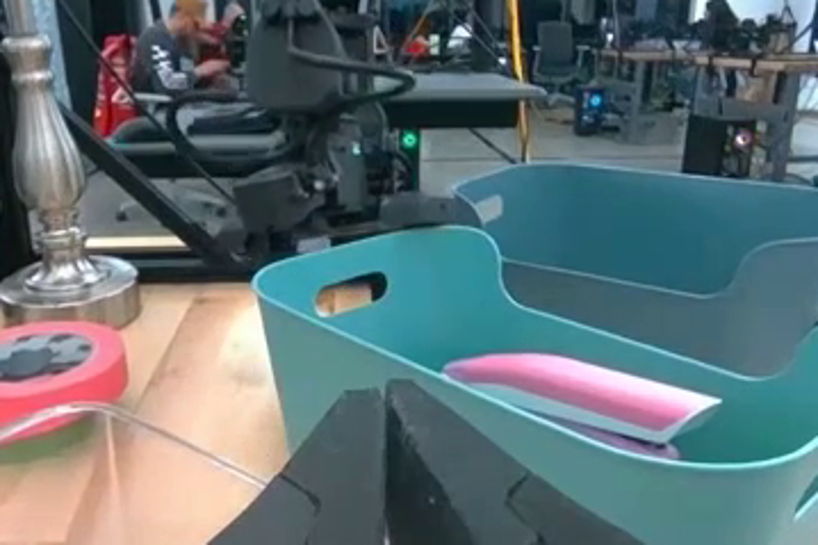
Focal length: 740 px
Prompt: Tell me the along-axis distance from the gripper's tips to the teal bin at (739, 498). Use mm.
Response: 87

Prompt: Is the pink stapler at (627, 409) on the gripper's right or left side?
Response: right

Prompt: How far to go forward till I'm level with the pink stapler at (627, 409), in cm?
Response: 22.2

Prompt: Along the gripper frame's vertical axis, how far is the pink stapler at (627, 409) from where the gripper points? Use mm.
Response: 128 down

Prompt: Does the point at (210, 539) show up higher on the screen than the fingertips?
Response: no

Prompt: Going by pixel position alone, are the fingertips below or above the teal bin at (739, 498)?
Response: above

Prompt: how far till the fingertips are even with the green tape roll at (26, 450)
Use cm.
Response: 29.7

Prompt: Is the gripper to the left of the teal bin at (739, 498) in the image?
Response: yes

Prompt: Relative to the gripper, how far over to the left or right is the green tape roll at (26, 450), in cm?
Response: 19.1 left

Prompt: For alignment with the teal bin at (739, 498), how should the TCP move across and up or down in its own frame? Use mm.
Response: 116 right, then 80 down

